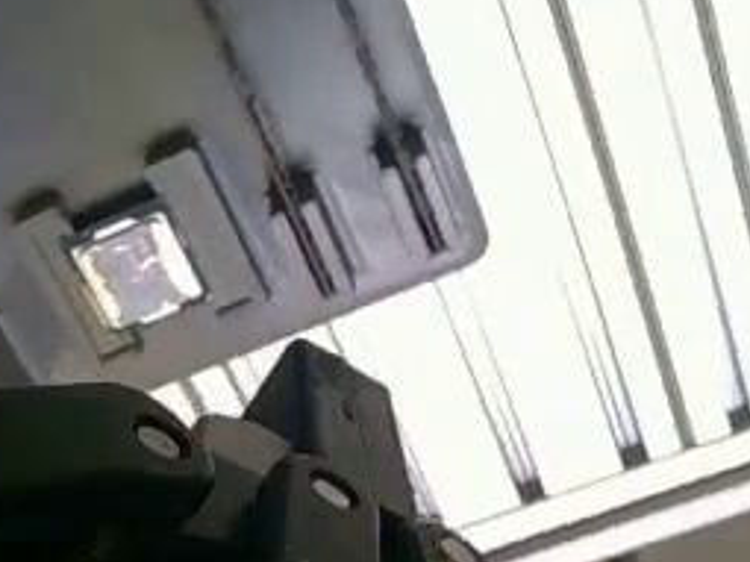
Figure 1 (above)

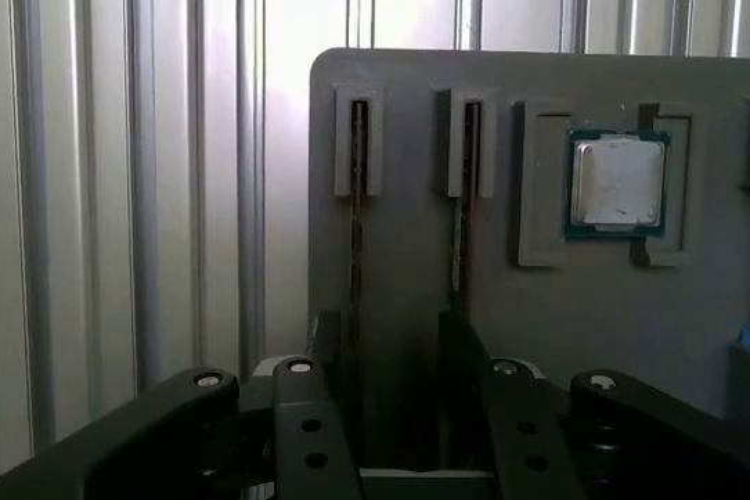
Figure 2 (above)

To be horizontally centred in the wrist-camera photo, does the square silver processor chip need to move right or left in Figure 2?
left

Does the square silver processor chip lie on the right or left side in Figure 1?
left

